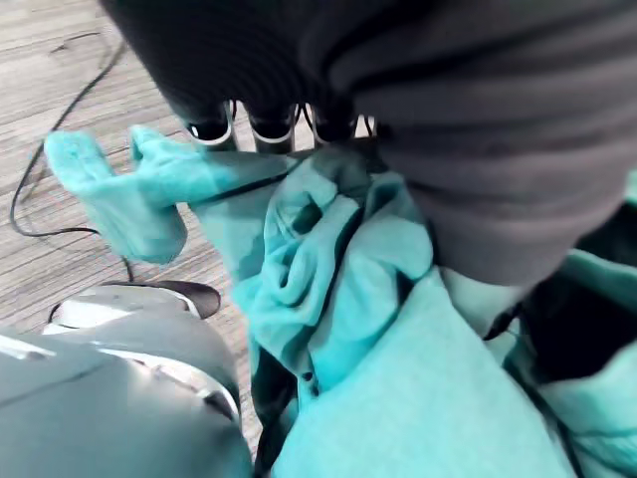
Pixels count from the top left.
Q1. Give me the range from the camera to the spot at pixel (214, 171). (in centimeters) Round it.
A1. About 11 centimeters

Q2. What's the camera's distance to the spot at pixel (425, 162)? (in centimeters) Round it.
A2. About 6 centimeters

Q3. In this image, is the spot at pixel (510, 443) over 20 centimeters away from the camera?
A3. No

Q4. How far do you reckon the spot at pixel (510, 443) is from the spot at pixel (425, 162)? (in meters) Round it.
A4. About 0.06 meters

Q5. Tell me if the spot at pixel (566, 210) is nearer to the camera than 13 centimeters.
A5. Yes

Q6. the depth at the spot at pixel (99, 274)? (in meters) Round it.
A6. About 0.53 meters

